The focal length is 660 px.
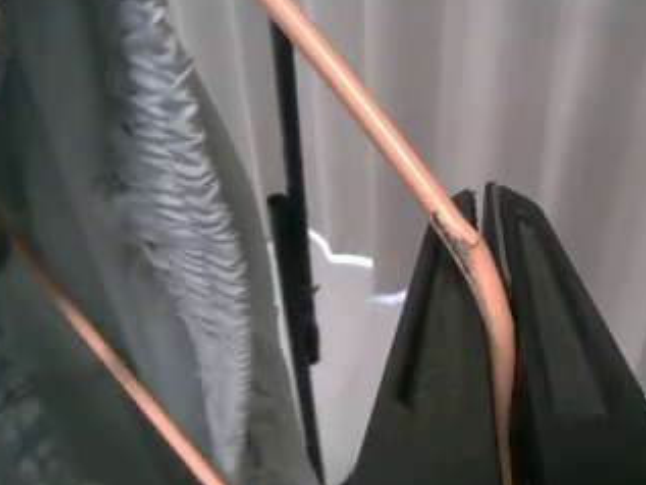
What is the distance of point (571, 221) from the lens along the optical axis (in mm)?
1254

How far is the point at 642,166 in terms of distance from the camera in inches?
43.99

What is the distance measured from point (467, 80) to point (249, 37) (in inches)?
22.02

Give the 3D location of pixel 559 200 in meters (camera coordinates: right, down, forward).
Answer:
(0.464, -0.083, 1.238)

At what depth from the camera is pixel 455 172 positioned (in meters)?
1.36

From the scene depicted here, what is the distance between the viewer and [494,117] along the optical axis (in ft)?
4.13

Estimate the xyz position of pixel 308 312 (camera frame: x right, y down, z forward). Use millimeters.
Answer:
(-15, 94, 907)

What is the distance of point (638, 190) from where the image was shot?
114.5 centimetres

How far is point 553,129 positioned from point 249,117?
2.650ft

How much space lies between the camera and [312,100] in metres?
1.53

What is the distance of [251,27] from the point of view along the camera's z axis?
1.52 meters

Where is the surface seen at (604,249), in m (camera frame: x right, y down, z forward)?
(0.569, 0.014, 1.265)

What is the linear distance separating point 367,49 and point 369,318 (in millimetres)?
661

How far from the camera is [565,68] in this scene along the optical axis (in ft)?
3.61

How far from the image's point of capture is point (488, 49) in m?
1.19
